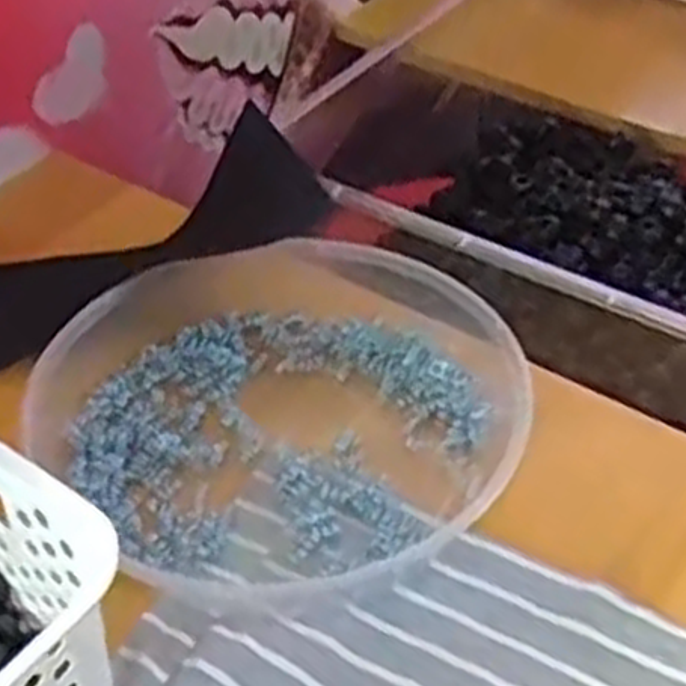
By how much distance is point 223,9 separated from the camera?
84.5 centimetres

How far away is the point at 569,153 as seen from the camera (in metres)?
0.806

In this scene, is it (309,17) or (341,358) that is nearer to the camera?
(341,358)

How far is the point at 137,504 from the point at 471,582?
0.154m

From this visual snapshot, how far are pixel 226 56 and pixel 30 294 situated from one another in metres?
0.277

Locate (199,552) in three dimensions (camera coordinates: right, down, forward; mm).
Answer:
(-63, 92, 494)

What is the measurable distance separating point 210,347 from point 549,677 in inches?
9.62

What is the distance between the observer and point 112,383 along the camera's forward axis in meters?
0.571

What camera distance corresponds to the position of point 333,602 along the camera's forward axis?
478 millimetres

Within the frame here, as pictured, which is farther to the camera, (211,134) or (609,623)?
(211,134)

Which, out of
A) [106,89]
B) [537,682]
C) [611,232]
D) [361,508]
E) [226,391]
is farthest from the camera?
[106,89]

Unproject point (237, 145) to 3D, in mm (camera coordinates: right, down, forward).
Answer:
(-58, -108, 636)

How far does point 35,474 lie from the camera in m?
0.382

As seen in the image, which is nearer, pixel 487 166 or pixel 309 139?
pixel 487 166

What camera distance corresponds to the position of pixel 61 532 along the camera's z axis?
0.383 metres

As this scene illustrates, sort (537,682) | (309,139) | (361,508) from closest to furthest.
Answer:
1. (537,682)
2. (361,508)
3. (309,139)

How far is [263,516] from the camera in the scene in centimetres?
51.2

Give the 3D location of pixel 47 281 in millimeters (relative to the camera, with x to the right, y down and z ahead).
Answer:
(-179, -38, 689)

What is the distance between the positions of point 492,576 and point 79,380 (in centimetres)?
22.4

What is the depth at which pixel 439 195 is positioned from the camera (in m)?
0.788

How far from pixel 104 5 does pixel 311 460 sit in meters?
0.370

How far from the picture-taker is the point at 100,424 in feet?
1.805

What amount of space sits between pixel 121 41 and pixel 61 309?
0.197 meters
